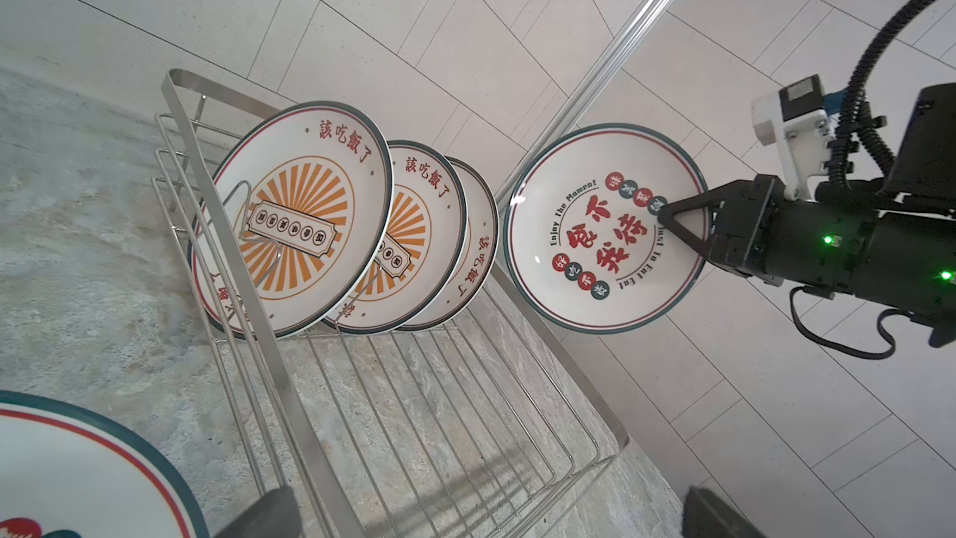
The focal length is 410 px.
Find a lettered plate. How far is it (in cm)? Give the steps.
Pixel: (599, 265)
Edges: (600, 333), (608, 123)
Apparent size = √((608 − 600)² + (333 − 123)²) = 210 px
Actual size ≈ 20.0 cm
Distance from the camera = focal length × actual size / apparent size = 410 × 20.0 / 210 = 39.0 cm
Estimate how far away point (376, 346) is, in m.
0.424
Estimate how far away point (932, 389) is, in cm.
56.5
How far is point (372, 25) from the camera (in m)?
0.544
